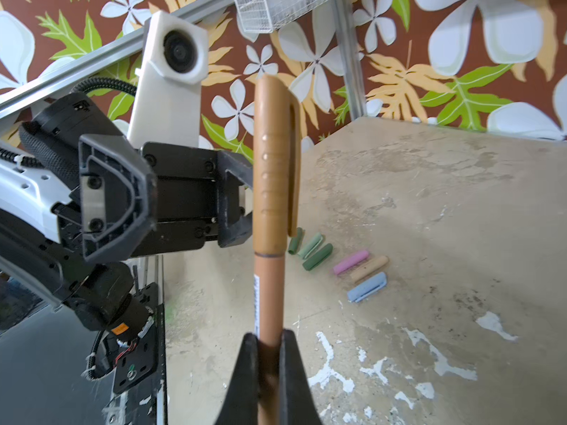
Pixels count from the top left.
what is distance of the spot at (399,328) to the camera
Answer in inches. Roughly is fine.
12 in
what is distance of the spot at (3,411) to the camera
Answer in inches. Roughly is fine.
16 in
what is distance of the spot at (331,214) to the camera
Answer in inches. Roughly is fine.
19 in
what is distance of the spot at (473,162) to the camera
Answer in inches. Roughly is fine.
18 in
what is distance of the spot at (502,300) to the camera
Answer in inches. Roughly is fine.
11 in
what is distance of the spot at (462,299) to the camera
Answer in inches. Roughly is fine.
12 in
